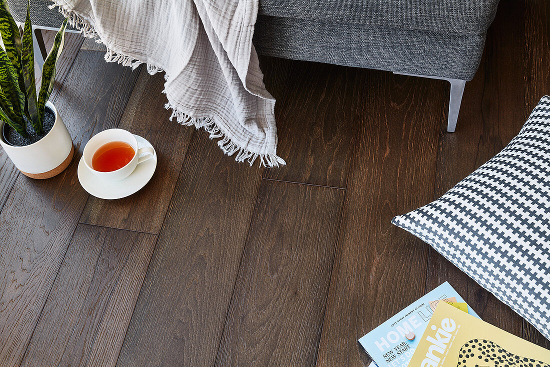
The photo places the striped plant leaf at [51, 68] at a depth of 139 cm.
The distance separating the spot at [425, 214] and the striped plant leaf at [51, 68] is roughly 73 cm.
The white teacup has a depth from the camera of 144 cm.
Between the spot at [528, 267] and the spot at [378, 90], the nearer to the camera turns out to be the spot at [528, 267].
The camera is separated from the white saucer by 144 cm.
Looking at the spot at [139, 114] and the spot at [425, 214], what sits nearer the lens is the spot at [425, 214].
